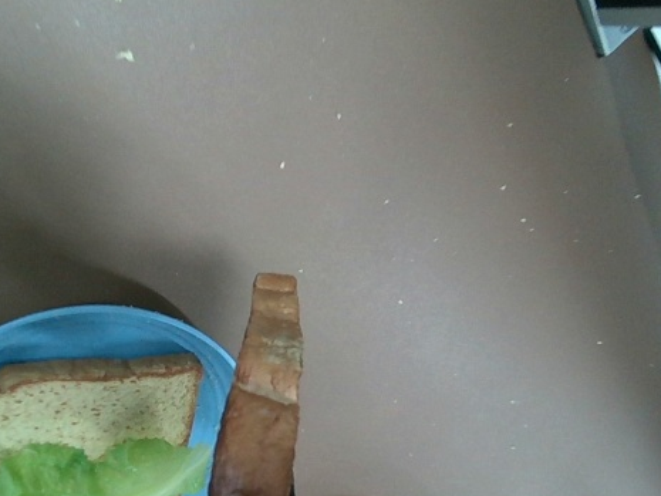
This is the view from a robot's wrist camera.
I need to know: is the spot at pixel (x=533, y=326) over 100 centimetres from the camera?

nope

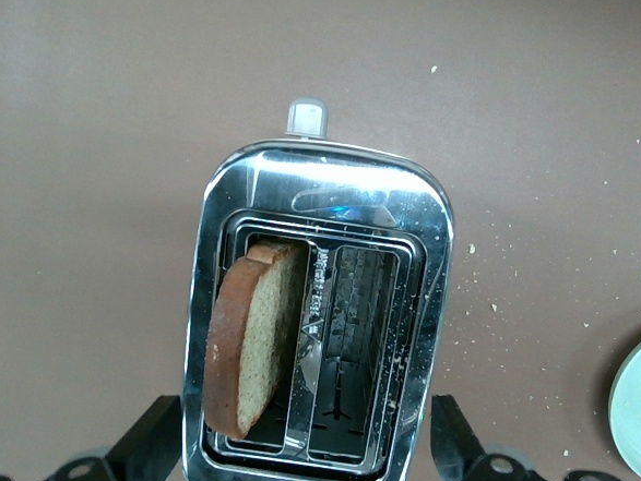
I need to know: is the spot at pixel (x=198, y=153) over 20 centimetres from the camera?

yep

